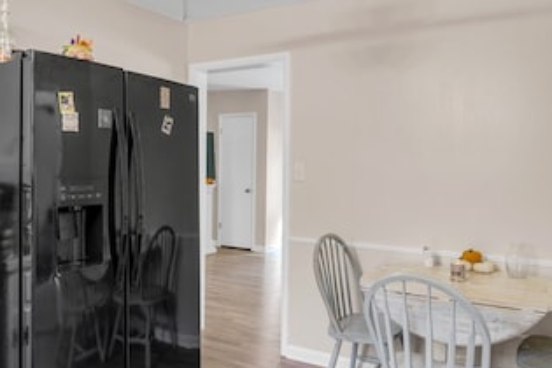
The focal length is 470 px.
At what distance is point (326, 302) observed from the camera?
2.76m

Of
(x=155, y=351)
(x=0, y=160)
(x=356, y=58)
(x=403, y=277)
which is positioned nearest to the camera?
(x=403, y=277)

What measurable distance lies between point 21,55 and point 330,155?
192 cm

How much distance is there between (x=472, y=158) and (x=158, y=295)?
1949 mm

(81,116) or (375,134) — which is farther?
(375,134)

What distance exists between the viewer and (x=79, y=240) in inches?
89.1

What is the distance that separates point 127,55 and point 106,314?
1.98 m

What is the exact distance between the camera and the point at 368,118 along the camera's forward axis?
3100 millimetres

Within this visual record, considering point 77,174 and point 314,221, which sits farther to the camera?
point 314,221

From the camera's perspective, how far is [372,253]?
3.10 meters

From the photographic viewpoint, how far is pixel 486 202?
2.64m

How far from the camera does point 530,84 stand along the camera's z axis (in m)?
2.47

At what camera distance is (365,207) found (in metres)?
3.14

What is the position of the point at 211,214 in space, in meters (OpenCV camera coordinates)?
(-0.99, 0.48, 7.80)

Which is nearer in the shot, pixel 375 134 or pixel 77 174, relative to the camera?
pixel 77 174

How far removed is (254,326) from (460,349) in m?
1.92

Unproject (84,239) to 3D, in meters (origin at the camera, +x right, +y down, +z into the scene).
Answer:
(-0.85, 0.25, 2.29)

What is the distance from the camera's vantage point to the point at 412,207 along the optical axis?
2930 millimetres

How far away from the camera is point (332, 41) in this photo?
325cm

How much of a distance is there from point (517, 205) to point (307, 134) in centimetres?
153

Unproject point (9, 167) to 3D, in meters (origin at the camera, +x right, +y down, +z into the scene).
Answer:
(-1.12, -0.08, 2.16)

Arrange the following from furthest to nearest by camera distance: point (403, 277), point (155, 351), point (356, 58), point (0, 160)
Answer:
point (356, 58)
point (155, 351)
point (0, 160)
point (403, 277)

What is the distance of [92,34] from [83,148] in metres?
1.44
